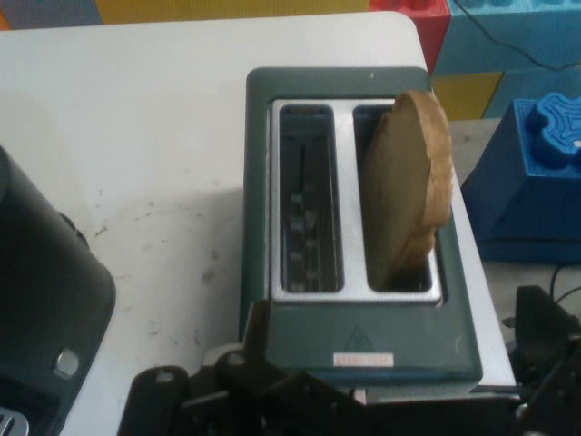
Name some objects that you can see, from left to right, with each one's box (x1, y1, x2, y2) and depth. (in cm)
1. bread slice: [359, 91, 453, 290], 31.2 cm
2. yellow block: [432, 73, 503, 121], 119.9 cm
3. blue toy block: [434, 0, 581, 75], 104.8 cm
4. blue toy block: [462, 93, 581, 263], 89.3 cm
5. blue toy block: [484, 68, 581, 118], 117.6 cm

